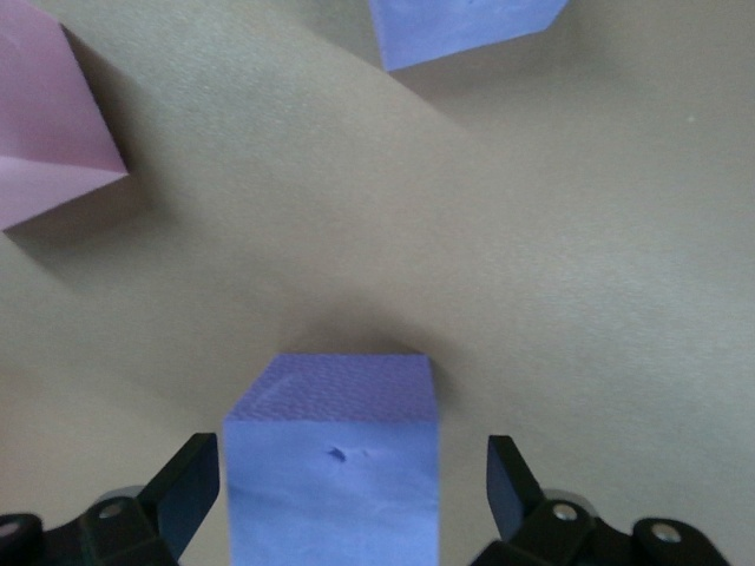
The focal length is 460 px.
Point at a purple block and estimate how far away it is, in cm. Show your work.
Position in the image: (332, 435)
Edge pixels: (227, 460), (437, 460)
Apparent size = 437 - 227 = 210 px
Real size ~ 5.7 cm
Depth = focal length * real size / apparent size = 460 * 5.7 / 210 = 12.5 cm
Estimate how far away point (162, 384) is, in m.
0.188
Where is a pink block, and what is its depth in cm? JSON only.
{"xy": [59, 152], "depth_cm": 14.2}
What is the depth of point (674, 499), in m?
0.187
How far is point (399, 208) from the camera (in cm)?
17.3
